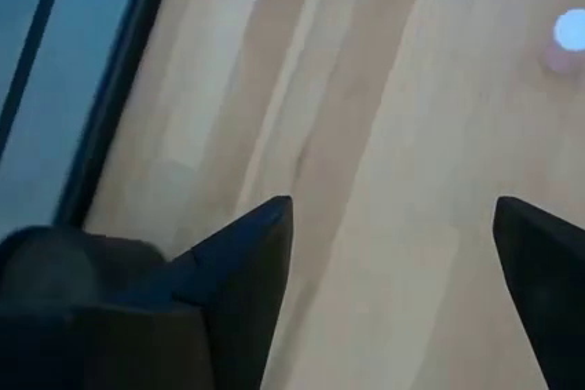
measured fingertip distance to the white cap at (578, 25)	23.3 cm
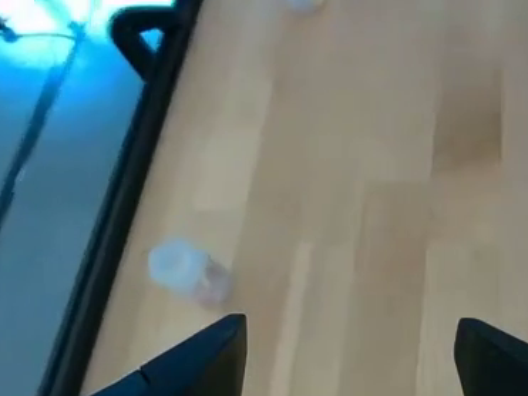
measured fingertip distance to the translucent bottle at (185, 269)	20.6 cm
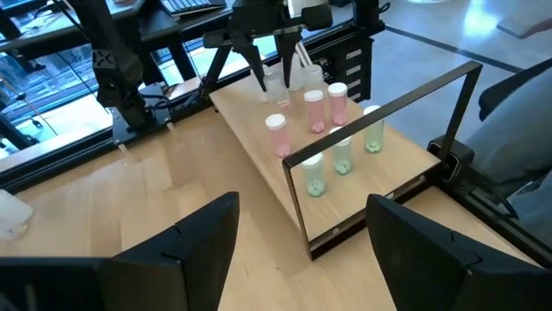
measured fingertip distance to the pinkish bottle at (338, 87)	32.2 cm
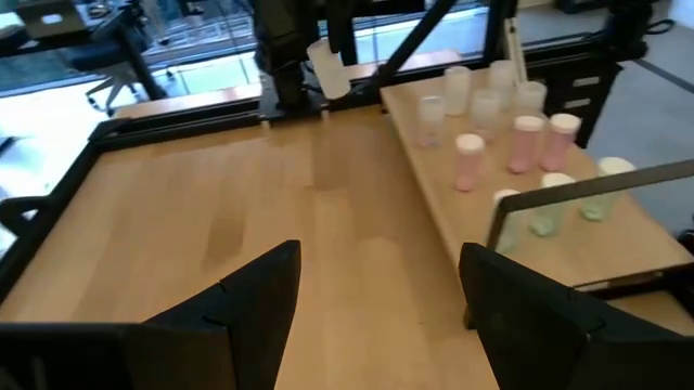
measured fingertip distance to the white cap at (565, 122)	34.1 cm
